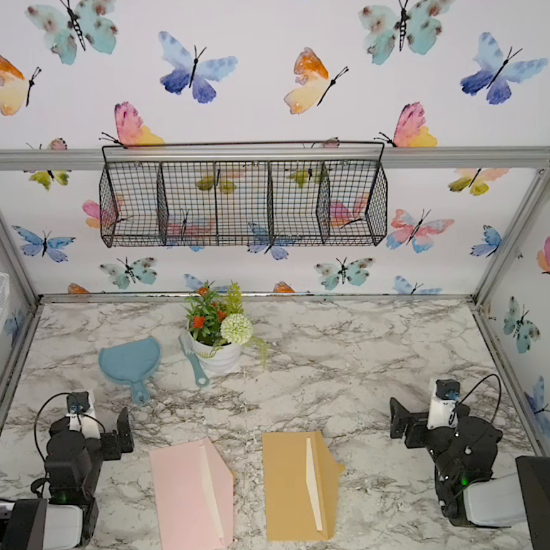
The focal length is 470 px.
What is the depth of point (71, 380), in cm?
107.9
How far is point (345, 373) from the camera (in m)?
1.09
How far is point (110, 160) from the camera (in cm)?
93.7
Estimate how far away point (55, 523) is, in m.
0.59
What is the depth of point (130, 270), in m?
1.22
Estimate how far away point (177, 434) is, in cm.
99.3
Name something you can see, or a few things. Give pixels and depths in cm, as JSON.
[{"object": "white pot with flowers", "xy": [216, 322], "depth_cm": 98.8}]
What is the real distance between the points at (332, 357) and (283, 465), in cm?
30.7
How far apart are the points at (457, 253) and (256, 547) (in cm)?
84.6
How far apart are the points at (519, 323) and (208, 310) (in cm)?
74.7
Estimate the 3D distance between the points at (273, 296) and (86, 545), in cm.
80.3
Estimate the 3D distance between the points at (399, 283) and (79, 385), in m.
0.84
